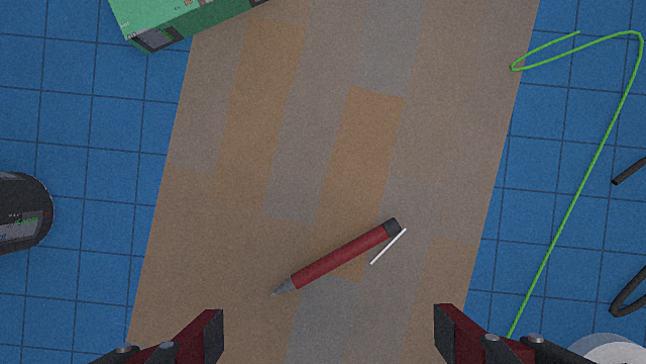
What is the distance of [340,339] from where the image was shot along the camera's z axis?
12.51 inches

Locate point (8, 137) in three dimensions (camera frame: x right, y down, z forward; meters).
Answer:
(-0.297, -0.041, 0.317)

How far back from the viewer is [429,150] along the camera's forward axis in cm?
31.2

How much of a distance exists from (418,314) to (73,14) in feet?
1.403

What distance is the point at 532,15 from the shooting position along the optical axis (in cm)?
30.8

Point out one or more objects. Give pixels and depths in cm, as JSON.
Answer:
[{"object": "marker", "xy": [339, 256], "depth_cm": 30.1}]

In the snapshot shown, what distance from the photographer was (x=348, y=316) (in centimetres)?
31.7

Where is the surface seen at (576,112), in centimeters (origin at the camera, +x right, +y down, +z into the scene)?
(23.4, -6.4, 31.0)

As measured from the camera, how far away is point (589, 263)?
0.313 metres

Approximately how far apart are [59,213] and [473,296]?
1.307 feet

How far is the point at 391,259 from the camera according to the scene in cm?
31.5

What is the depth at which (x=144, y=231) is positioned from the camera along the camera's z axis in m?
0.318

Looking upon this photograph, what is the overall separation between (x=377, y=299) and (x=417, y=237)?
69 millimetres

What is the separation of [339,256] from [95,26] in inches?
12.21

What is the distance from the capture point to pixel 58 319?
12.63 inches
